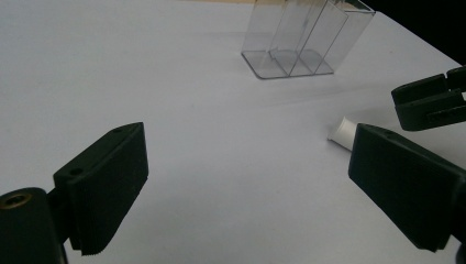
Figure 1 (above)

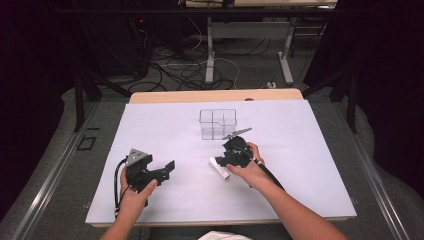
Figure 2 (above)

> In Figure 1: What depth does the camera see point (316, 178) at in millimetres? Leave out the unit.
211
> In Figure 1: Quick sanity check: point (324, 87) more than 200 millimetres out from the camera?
yes
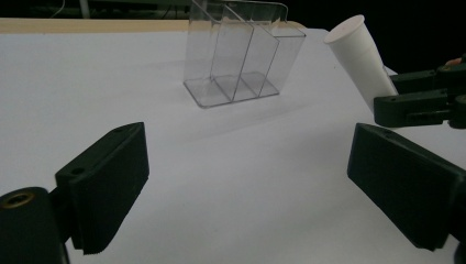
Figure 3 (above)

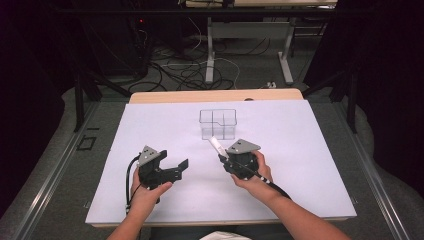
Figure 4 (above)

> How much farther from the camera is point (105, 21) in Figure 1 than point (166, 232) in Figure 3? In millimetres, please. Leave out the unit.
120
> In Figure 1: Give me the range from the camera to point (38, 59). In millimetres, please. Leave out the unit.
227
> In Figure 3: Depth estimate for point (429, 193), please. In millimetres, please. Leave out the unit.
65
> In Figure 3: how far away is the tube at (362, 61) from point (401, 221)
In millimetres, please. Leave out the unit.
122
